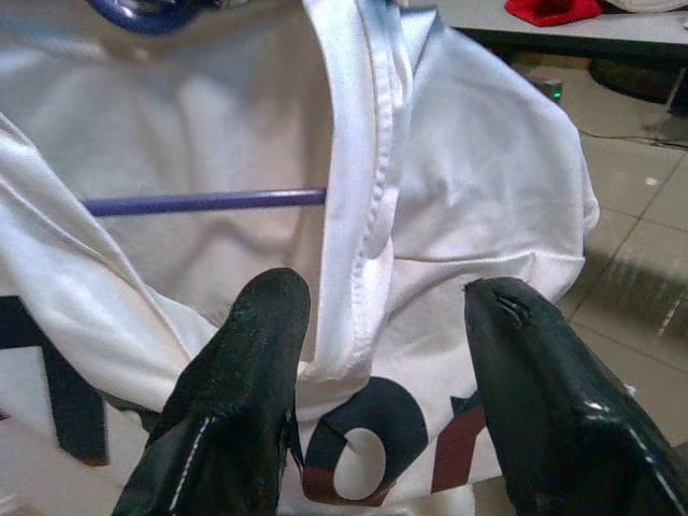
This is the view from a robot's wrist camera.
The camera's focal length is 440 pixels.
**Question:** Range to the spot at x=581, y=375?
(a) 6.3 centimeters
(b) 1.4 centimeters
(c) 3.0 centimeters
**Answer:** (a)

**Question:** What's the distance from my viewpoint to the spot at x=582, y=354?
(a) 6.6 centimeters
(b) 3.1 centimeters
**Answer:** (a)

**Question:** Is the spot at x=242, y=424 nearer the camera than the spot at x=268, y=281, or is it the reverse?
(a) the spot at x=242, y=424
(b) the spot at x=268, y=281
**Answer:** (a)

